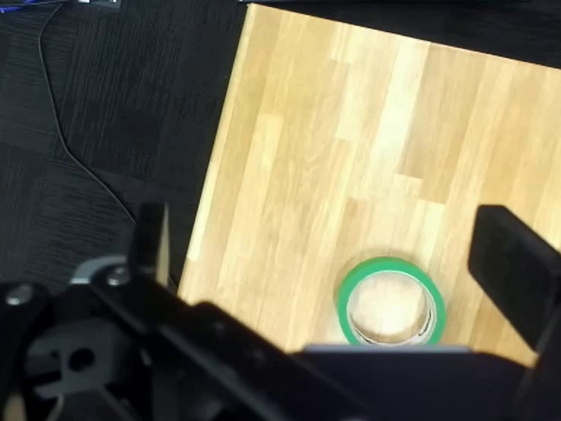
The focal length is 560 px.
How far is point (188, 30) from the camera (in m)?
1.354
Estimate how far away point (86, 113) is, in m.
1.409
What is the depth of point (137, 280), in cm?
11.6
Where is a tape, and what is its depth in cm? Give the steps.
Pixel: (375, 266)
Opposite edges: (337, 302), (443, 302)
Size in the image = 443 - 337 = 106 px
Real size ≈ 10.0 cm
Distance from the camera = focal length * real size / size in the image = 560 * 10.0 / 106 = 52.8 cm
